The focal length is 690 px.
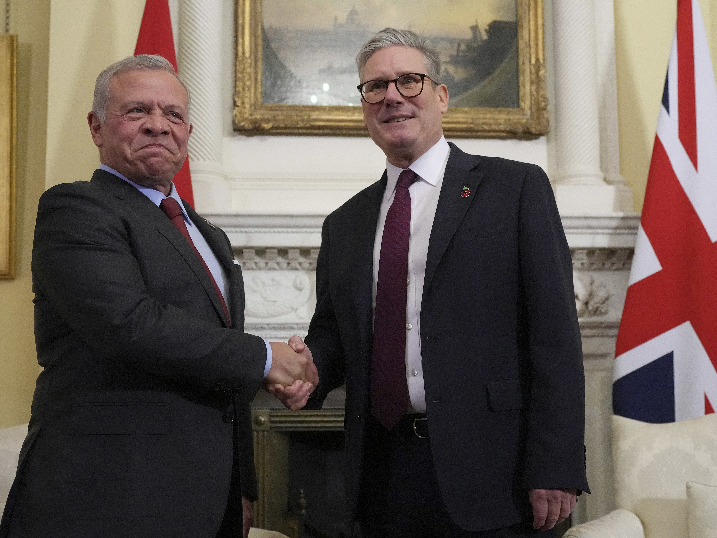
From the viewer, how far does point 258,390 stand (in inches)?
135

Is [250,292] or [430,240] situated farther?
[250,292]

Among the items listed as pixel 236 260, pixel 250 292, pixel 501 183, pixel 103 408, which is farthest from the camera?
pixel 250 292

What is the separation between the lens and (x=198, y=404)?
156cm

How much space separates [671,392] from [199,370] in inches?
93.2

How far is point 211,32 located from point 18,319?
1791 mm

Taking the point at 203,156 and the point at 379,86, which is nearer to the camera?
the point at 379,86

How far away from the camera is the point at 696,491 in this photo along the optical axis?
2.42 meters

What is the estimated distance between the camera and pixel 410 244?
1841 millimetres

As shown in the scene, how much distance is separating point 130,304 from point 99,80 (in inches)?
25.8

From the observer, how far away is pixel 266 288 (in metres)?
3.39

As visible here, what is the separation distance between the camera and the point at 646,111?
3691 mm

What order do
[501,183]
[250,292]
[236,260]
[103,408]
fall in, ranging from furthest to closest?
1. [250,292]
2. [236,260]
3. [501,183]
4. [103,408]

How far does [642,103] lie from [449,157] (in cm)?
226

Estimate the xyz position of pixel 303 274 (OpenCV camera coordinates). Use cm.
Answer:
(-27, 3, 341)

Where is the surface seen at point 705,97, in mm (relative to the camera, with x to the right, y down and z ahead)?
(1595, -788, 3193)

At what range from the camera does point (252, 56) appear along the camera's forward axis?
360 centimetres

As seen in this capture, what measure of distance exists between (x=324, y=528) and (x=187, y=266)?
231 centimetres

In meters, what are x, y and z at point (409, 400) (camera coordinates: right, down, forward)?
(0.13, 0.33, 1.72)

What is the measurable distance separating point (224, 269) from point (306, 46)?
214 cm

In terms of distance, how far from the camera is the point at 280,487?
3431 mm

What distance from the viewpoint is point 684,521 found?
2630mm

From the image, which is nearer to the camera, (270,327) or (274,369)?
(274,369)
